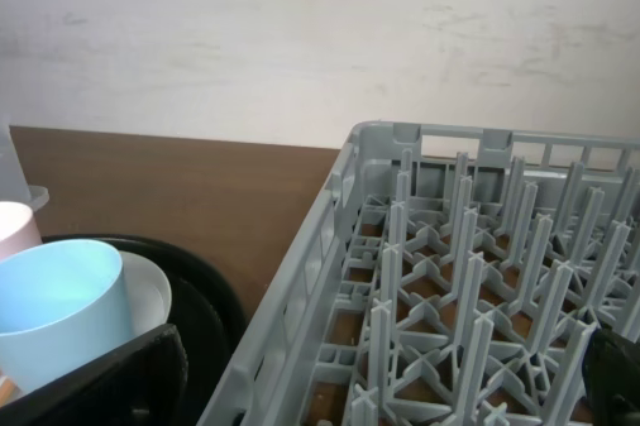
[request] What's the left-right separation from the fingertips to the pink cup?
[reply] left by 25.6 centimetres
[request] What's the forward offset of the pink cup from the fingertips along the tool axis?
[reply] 17.2 centimetres
